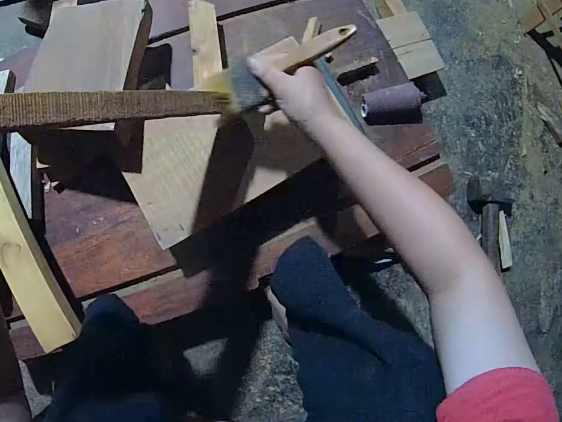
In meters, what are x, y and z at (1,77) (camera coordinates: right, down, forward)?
(-0.467, -0.223, 0.463)

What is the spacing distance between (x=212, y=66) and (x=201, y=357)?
482mm

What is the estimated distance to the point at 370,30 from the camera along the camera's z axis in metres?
0.607

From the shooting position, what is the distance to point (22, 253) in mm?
402

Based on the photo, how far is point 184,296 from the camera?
51.3 cm

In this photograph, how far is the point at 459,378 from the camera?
212 millimetres

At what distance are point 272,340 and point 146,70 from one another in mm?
499

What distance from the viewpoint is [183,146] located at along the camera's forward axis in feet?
1.526

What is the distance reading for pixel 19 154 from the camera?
450 millimetres

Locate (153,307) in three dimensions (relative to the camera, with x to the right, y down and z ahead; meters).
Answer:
(-0.180, 0.143, 0.500)

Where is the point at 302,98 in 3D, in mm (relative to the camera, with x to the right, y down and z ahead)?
(24, -114, 365)

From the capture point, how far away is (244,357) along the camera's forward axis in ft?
2.031

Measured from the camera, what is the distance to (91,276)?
486 millimetres

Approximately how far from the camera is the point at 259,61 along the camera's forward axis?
37.4 cm
